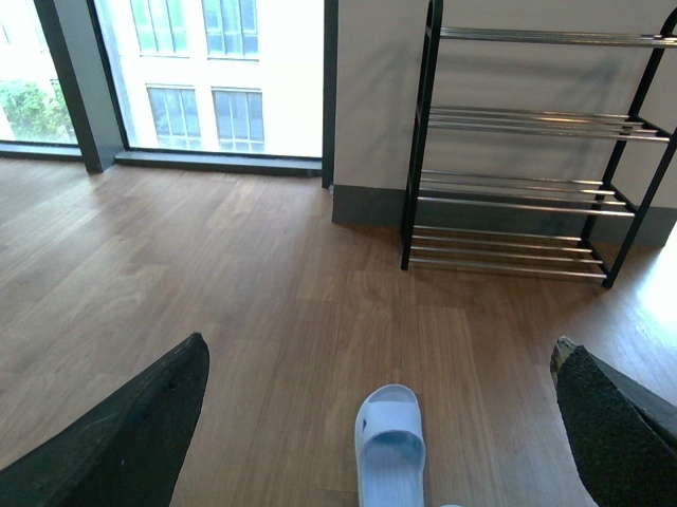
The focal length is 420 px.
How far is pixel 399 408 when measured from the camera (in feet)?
1.98

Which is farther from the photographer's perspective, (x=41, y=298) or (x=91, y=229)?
(x=91, y=229)

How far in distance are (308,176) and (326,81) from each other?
0.39 metres

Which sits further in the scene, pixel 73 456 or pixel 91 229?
pixel 91 229

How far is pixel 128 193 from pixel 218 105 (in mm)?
549

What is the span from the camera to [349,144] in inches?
43.59

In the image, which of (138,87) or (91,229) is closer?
(91,229)

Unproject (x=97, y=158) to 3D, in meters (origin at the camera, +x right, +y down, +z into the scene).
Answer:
(-0.915, -0.381, 1.596)

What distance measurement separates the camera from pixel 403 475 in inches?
21.26

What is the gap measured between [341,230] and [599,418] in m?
1.10

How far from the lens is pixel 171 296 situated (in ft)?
3.01

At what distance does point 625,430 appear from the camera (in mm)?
74

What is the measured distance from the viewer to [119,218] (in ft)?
4.12

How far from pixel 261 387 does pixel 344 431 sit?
16.1 cm

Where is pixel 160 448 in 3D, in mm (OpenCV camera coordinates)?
(-34, 36, 79)

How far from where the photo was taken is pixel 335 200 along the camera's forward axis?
1.20 meters

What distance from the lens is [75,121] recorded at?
5.032 feet
